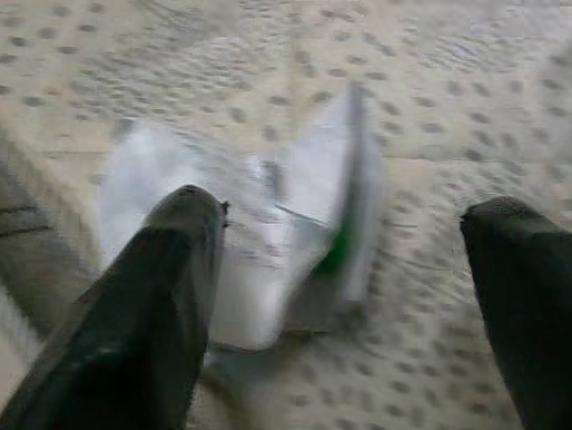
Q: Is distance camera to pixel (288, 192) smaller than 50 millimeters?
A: no
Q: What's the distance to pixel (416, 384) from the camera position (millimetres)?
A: I'd say 110 millimeters.
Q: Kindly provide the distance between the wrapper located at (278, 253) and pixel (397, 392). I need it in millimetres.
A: Roughly 45 millimeters in a straight line.
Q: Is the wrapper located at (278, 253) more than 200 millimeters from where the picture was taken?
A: no
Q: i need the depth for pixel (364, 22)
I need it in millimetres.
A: I'd say 182 millimeters.
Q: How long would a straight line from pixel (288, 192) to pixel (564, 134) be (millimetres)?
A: I'd say 107 millimeters.
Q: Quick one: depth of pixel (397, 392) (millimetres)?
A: 110 millimeters or so.
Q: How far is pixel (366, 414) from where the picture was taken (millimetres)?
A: I'd estimate 107 millimeters.
